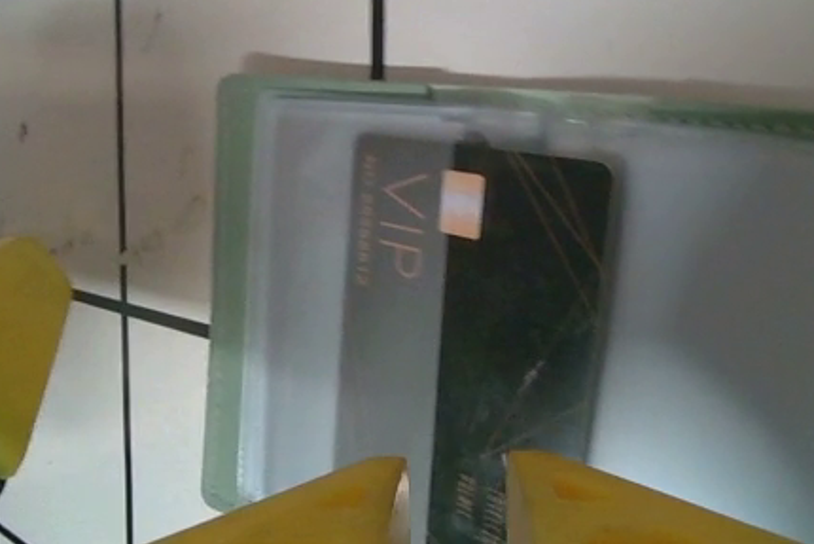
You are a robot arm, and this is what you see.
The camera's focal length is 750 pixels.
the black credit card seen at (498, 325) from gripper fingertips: 39 millimetres
